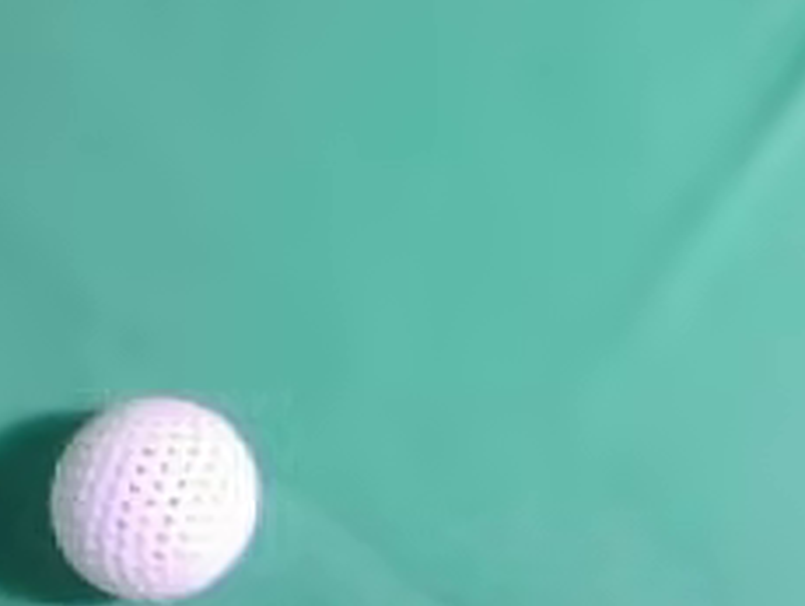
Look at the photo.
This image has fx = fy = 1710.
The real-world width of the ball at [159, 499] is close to 4 cm.
